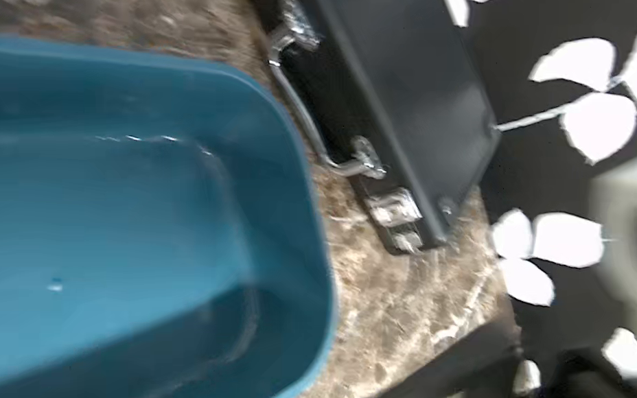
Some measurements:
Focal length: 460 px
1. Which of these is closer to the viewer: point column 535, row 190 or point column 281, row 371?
Point column 281, row 371.
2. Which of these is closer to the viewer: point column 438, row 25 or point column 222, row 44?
Point column 222, row 44.
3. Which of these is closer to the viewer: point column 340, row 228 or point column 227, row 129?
Point column 227, row 129.
